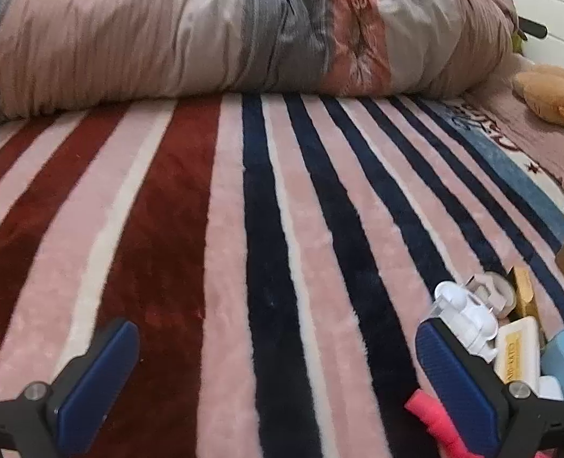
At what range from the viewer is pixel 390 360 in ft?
0.636

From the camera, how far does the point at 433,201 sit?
0.337 metres

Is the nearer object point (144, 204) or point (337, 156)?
point (144, 204)

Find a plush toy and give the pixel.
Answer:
[563, 99]

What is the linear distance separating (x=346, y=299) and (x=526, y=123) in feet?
1.856

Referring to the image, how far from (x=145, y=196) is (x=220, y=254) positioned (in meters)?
0.111

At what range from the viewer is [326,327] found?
211mm

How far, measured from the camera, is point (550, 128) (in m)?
0.441

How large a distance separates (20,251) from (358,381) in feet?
0.962

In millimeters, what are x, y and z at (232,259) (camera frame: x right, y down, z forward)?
(-38, 23, 252)

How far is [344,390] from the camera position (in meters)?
0.177

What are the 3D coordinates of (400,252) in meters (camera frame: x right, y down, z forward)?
(0.103, 0.021, 0.271)

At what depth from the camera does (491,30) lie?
47.3 centimetres

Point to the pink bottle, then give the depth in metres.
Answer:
(437,424), 0.147 metres

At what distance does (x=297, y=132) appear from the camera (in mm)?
439

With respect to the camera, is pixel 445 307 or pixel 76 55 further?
pixel 76 55

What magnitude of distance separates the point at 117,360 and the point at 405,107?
2.056ft

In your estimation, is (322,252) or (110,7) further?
(110,7)

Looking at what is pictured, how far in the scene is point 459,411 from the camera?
75mm

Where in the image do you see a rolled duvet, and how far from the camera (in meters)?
[199,33], 0.417 meters
